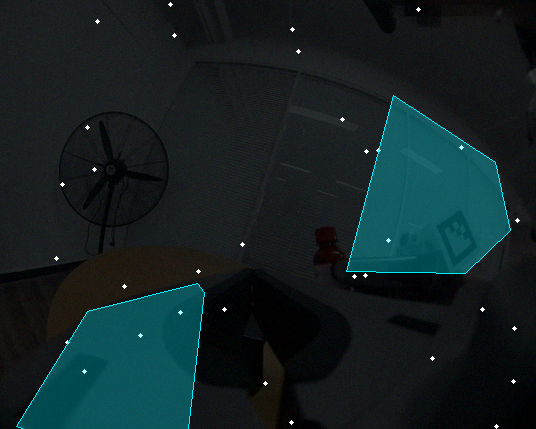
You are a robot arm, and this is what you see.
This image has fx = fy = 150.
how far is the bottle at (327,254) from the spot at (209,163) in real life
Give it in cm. 110.9 centimeters
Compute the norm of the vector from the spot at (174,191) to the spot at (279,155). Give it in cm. 87.7 centimeters
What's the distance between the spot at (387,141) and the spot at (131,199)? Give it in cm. 206.2 centimeters
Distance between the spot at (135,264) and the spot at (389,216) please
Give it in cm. 159.6 centimeters
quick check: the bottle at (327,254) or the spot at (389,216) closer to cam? The bottle at (327,254)
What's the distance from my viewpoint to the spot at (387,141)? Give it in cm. 106.2 centimeters
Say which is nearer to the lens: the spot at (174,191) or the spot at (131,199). The spot at (131,199)
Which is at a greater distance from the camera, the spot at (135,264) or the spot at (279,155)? The spot at (279,155)
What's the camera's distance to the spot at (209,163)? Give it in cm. 107.6 centimeters
